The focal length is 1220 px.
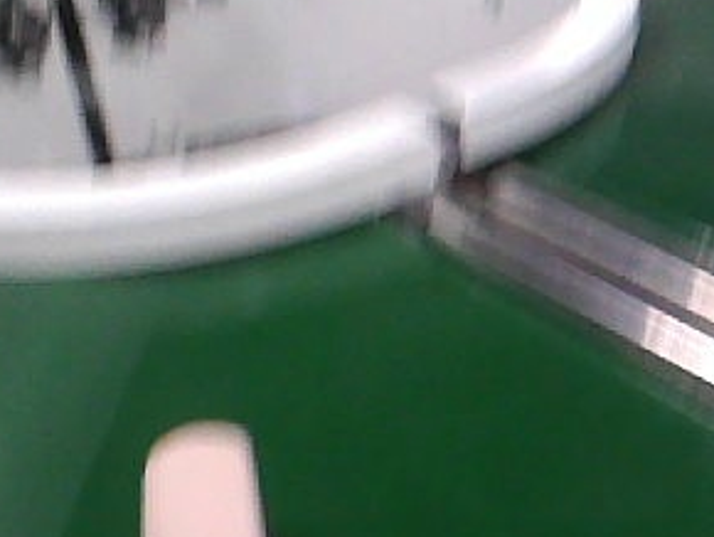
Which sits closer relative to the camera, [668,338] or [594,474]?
[594,474]

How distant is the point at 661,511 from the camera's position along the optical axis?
45.3cm

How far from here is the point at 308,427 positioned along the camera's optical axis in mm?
516

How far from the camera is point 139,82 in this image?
1.14 meters

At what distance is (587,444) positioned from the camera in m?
0.49

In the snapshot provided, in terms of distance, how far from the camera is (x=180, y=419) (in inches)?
20.76

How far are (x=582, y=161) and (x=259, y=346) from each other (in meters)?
0.25

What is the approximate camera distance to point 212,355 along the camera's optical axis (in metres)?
0.57

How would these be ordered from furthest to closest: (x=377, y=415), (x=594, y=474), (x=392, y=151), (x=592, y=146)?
(x=592, y=146) → (x=392, y=151) → (x=377, y=415) → (x=594, y=474)

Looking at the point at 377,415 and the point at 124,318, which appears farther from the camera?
the point at 124,318

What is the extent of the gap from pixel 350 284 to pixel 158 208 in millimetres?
106

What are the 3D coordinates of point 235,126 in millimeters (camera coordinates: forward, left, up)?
(1175, 116, 135)

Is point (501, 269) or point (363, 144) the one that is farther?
point (363, 144)

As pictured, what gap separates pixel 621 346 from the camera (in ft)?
1.79

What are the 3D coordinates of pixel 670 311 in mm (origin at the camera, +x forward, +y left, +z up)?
(569, -147, -20)

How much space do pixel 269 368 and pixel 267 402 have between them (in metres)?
0.03

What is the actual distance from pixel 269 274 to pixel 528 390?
0.16 meters

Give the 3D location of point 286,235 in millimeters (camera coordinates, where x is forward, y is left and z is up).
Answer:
(647, 37, 17)

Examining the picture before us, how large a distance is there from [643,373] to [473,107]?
0.726 ft

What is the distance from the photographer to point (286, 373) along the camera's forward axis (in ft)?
1.80

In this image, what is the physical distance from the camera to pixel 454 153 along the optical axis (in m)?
0.69

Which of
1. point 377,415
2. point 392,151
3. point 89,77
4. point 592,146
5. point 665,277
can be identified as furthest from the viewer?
point 89,77

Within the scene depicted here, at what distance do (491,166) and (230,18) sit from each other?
1.646 feet
